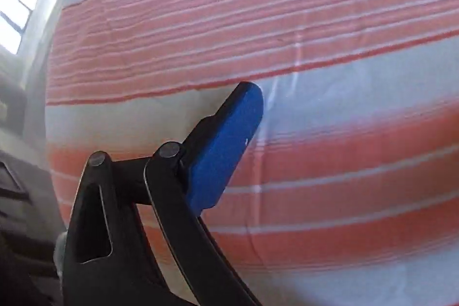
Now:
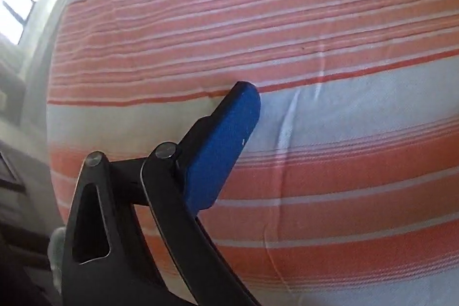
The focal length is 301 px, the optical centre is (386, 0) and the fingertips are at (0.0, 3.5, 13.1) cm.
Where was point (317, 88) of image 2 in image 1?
[294, 77]
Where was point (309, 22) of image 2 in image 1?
[287, 14]
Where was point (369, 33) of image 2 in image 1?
[345, 23]
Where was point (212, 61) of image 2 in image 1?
[197, 55]
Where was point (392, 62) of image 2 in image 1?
[366, 51]
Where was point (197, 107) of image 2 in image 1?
[185, 99]
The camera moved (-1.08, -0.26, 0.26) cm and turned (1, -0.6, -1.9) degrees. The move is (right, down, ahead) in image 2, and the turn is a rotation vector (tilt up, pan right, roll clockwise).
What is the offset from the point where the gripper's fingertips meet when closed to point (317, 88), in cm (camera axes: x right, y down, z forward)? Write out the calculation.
Same point in image 1: (294, 77)
Lens distortion: too large to triangulate
Depth by eye ~ 12.0 cm
Right of the camera ~ -2.9 cm
Down from the camera ~ 3.7 cm
Offset = (right, down, depth) - fingertips = (-2.9, 3.7, 12.0) - (0.0, 3.5, 13.1) = (-2.9, 0.2, -1.1) cm
Is that point where the fingertips would close? maybe
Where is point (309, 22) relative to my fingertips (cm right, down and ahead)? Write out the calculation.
Same point in image 1: (287, 14)
Lens distortion: too large to triangulate
Depth by eye ~ 13.9 cm
Right of the camera = (x - centre x) * depth / focal length = (309 - 386) * 13.9 / 301 = -3.6 cm
Down from the camera = (y - centre y) * depth / focal length = (22 - 0) * 13.9 / 301 = 1.0 cm
Offset = (right, down, depth) - fingertips = (-3.6, 1.0, 13.9) - (0.0, 3.5, 13.1) = (-3.6, -2.5, 0.8) cm
Is that point where the fingertips would close? no
